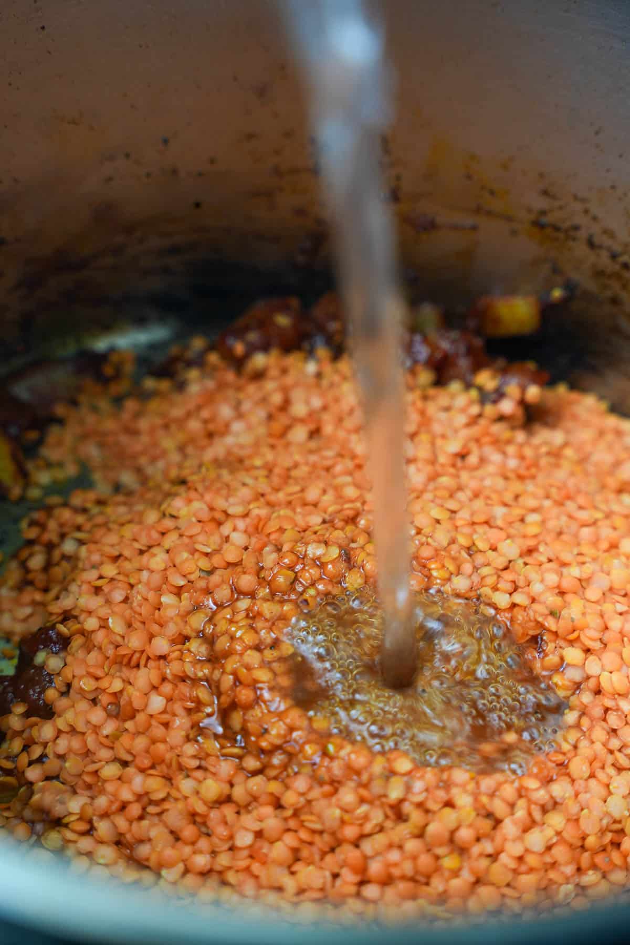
At its longest, the splash crater in lentils at (443, 693) measures roughly 0.053 m.
